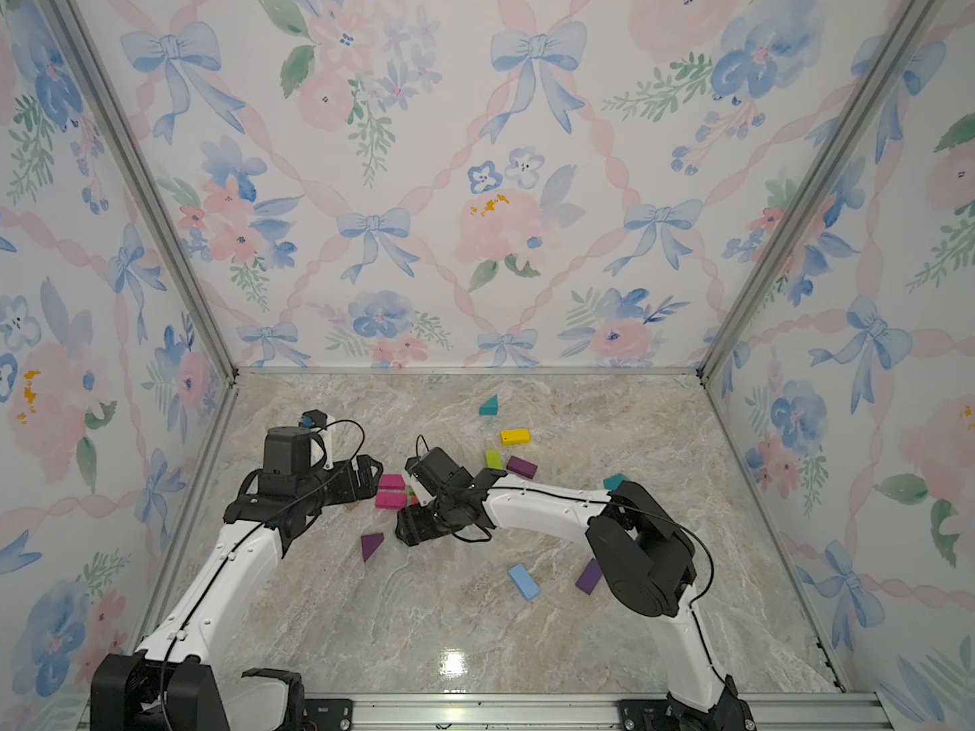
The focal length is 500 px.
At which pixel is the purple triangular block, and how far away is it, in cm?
(369, 542), 94.2 cm
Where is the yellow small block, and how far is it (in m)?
(509, 438), 1.098 m
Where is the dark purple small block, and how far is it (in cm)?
(527, 469), 105.8 cm
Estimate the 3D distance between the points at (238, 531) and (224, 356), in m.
0.761
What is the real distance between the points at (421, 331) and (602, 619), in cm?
71.8
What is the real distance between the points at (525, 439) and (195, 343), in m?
0.771
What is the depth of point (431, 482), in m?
0.785
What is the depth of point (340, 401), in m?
1.177
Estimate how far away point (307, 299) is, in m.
1.111
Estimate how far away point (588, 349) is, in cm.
123.0
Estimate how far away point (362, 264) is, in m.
1.047
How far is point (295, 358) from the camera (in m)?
1.247
